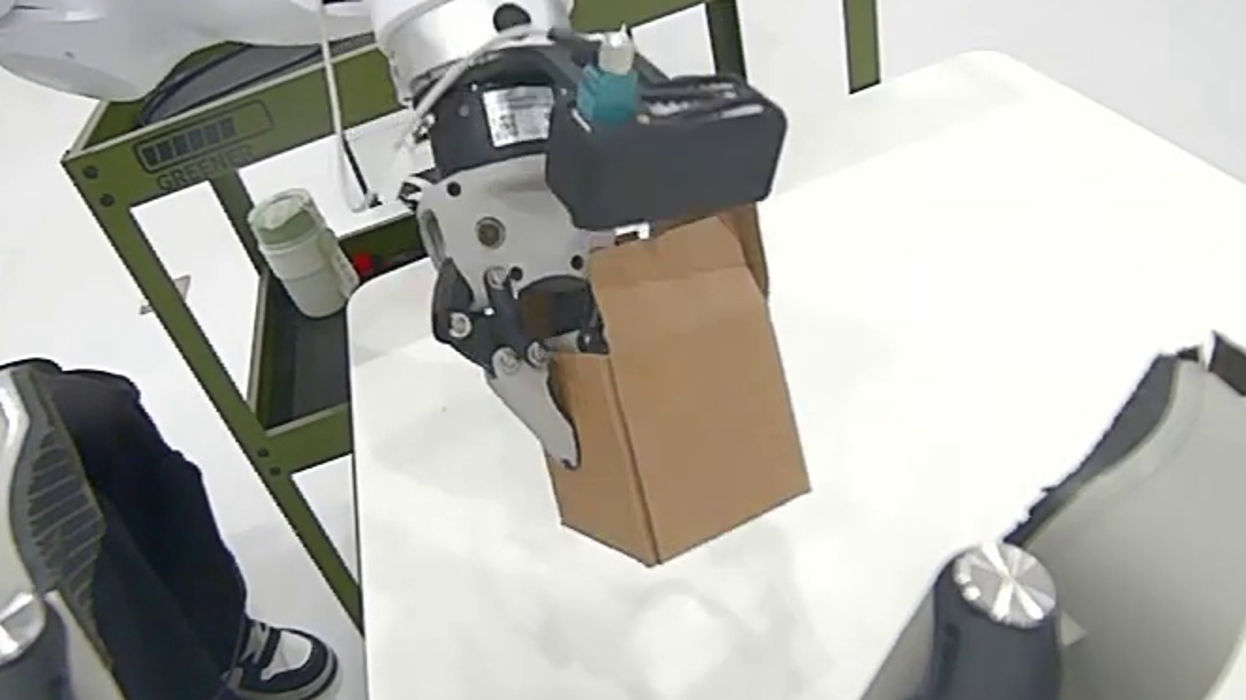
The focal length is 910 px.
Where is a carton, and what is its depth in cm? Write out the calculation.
Position in the image: (684, 414)
Edge pixels: (564, 413), (782, 369)
Apparent size = √((782 − 564)² + (413 − 369)²) = 222 px
Actual size ≈ 8.5 cm
Depth = focal length × actual size / apparent size = 910 × 8.5 / 222 = 34.8 cm
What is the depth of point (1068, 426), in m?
0.457
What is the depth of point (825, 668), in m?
0.407
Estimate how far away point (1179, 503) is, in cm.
8.1
